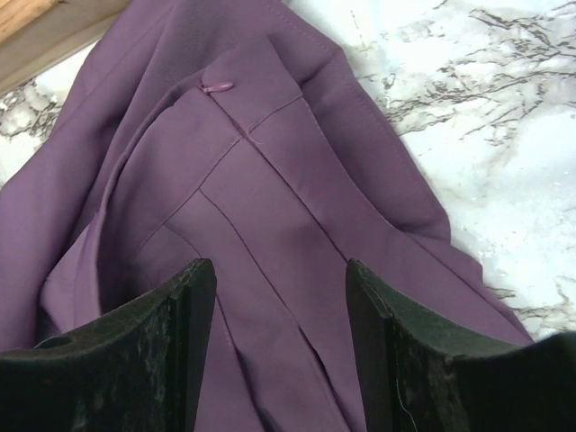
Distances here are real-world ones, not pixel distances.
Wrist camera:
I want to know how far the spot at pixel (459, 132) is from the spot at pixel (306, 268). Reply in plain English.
The real-world distance between the spot at pixel (459, 132) and the spot at pixel (306, 268) is approximately 11 cm.
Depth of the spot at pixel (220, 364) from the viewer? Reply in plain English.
Along the camera's viewing axis, the spot at pixel (220, 364) is 22 cm out.
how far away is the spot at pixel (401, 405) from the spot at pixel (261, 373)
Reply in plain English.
The distance of the spot at pixel (261, 373) from the spot at pixel (401, 405) is about 17 cm.
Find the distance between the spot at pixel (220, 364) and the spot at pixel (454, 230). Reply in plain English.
The estimated distance from the spot at pixel (454, 230) to the spot at pixel (220, 364) is 15 cm.
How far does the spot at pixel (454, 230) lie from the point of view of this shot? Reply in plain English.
In camera coordinates, the spot at pixel (454, 230) has a depth of 22 cm.
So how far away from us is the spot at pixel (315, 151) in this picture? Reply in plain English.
In camera coordinates, the spot at pixel (315, 151) has a depth of 19 cm.
